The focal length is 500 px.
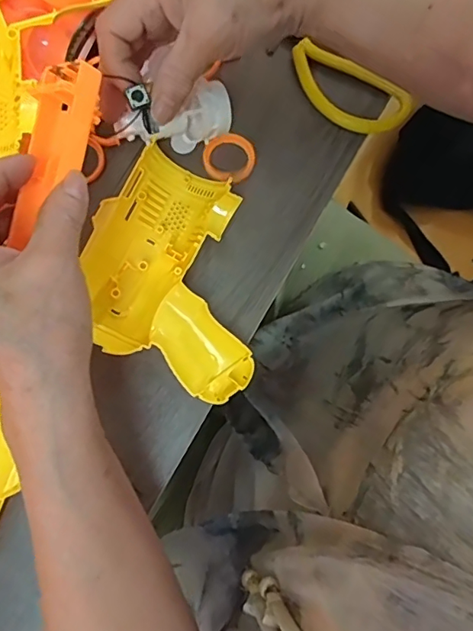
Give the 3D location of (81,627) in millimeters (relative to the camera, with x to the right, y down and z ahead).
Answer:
(-68, 136, 221)

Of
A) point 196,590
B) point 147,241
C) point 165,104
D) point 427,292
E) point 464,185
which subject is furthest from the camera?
point 464,185

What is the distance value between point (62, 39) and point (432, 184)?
0.498m

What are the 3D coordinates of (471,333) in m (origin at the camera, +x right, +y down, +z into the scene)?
(0.120, 0.009, 0.262)

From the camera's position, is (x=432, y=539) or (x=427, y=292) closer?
(x=432, y=539)

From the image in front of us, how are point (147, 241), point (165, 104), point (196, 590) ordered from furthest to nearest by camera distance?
point (196, 590), point (147, 241), point (165, 104)

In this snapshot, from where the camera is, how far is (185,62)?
0.257 metres

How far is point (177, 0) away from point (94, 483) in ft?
0.781

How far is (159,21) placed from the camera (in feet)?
0.832

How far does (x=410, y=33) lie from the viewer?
0.261 m

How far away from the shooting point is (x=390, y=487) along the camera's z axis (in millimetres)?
218

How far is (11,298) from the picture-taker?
199mm

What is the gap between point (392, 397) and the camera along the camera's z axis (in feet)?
0.912

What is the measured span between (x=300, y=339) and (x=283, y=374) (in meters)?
0.033

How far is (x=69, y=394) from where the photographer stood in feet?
0.683

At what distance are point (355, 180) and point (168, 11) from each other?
0.397 meters

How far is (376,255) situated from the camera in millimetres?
497

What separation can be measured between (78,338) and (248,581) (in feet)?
0.542

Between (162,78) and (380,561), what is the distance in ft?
0.821

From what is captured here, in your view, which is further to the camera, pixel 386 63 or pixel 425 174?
pixel 425 174

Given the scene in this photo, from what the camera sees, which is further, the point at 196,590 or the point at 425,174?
the point at 425,174

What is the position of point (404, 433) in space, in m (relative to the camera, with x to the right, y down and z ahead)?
(0.074, 0.051, 0.227)

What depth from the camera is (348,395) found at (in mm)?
335
